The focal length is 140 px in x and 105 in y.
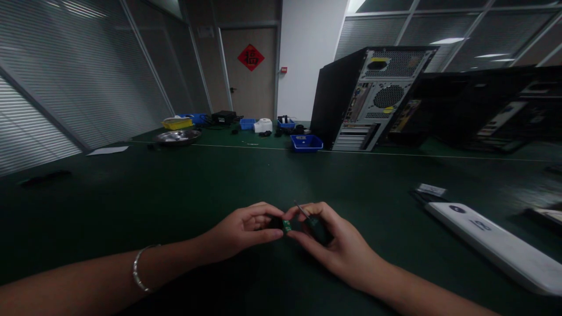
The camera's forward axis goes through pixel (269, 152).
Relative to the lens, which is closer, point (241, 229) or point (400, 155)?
point (241, 229)

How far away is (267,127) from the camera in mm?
808

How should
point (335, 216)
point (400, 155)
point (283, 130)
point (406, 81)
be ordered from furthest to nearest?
point (283, 130)
point (400, 155)
point (406, 81)
point (335, 216)

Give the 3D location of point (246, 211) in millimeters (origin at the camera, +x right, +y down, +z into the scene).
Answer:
(-36, 122, 212)

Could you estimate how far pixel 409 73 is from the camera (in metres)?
0.392

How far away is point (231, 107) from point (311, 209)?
358.2cm

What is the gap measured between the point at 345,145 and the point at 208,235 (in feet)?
1.919

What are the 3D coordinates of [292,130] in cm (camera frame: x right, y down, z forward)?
(12.8, -16.4, 78.0)

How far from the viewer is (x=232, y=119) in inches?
39.52

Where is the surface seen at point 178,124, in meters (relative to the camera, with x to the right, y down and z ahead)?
(-0.600, -0.246, 0.892)

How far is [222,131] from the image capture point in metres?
0.845

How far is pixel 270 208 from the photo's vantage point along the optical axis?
0.219 m

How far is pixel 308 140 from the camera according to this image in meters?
0.620

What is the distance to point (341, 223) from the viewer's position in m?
0.168

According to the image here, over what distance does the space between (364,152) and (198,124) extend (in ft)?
3.326

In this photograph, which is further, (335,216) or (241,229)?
(241,229)

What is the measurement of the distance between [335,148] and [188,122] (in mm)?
931

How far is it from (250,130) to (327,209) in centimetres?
76.7

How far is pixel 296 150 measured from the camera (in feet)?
1.890

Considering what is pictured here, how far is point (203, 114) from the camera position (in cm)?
104.0

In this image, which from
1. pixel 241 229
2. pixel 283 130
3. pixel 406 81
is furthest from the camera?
pixel 283 130

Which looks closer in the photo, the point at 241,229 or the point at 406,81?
the point at 241,229

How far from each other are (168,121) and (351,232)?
108.9cm
